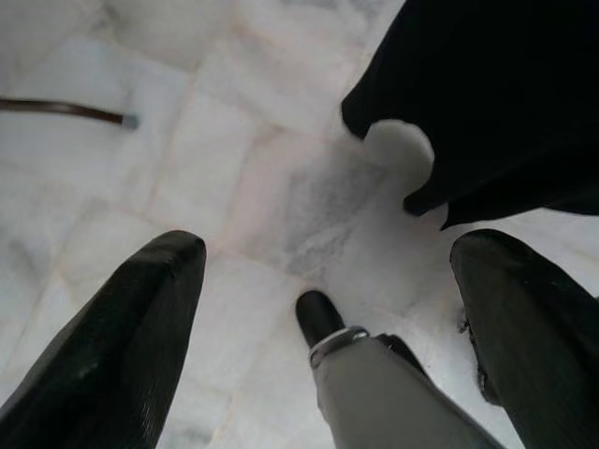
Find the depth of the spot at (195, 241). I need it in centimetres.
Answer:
About 9 centimetres from the camera.
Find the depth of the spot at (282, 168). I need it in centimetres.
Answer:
About 67 centimetres from the camera.
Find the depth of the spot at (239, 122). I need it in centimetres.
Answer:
About 69 centimetres from the camera.
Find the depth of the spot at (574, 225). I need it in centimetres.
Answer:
About 66 centimetres from the camera.
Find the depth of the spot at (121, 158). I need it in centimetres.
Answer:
About 67 centimetres from the camera.
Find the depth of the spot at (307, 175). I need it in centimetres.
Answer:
About 67 centimetres from the camera.
